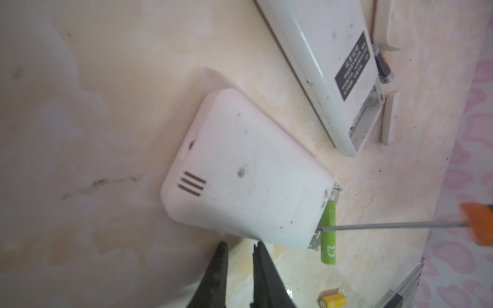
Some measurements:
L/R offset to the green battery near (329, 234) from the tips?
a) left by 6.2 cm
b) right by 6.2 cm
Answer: b
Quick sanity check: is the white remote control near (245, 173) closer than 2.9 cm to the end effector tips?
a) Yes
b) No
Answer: b
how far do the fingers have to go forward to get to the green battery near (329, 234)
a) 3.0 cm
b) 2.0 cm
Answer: b
